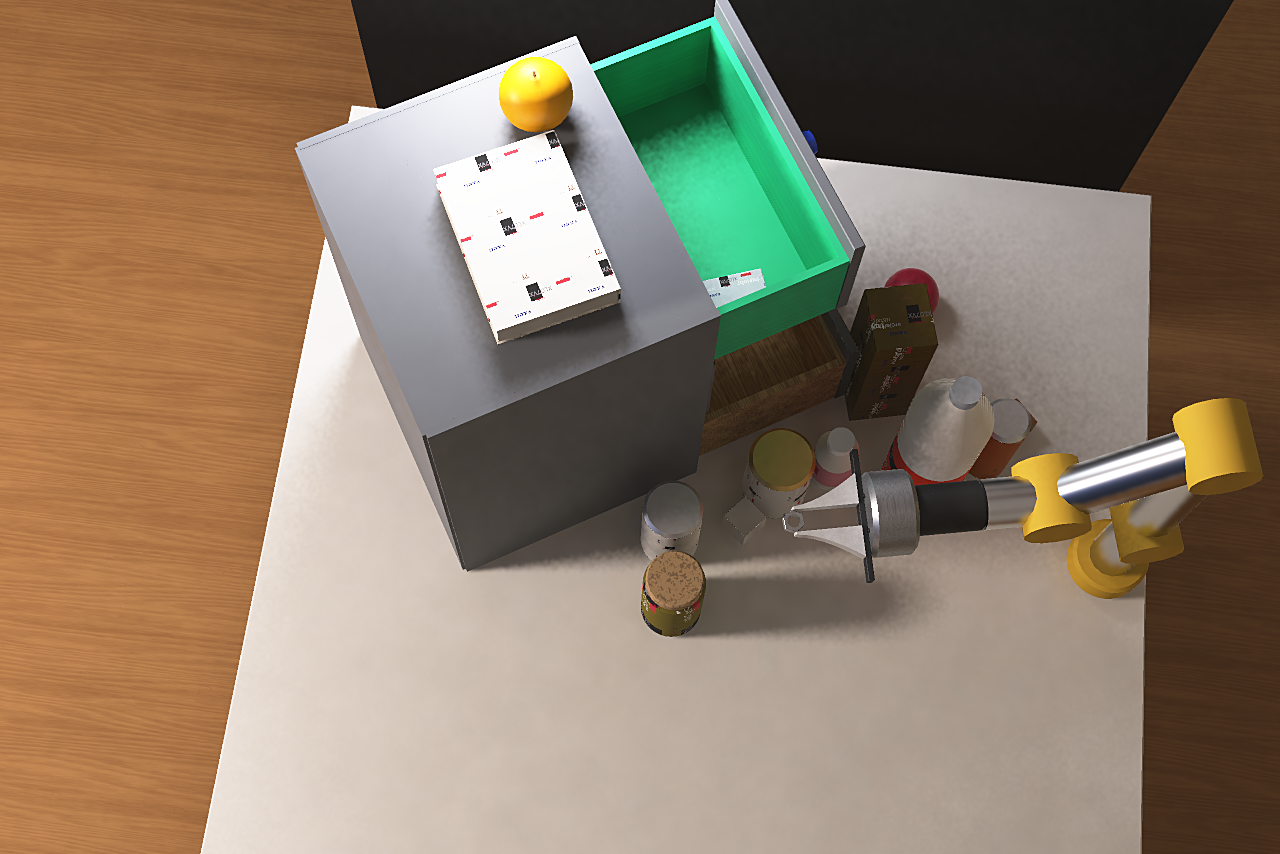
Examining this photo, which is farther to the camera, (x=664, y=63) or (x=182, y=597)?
(x=182, y=597)

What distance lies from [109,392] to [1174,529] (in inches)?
65.51

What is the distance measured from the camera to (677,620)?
182.3cm

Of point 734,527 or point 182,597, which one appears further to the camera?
point 182,597

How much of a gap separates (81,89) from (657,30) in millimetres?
1229

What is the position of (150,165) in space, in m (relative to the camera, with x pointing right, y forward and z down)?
(-0.811, 2.797, -0.433)

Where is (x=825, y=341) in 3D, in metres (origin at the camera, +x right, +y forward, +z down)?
(0.209, 1.907, -0.097)

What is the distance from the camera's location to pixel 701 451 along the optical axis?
1.955 metres

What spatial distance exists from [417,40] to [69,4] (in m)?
1.035

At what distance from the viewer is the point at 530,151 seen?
61.65 inches

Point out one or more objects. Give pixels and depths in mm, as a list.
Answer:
- jar (672, 593): 1783 mm

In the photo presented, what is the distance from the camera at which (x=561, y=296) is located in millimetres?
1516

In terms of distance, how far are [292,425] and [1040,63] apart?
99.9 cm

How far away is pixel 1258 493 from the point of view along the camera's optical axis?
2.635 m

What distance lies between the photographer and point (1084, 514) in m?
1.631

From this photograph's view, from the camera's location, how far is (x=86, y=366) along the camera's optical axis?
8.767ft

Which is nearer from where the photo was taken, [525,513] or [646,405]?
[646,405]

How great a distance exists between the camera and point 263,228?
276.1 cm
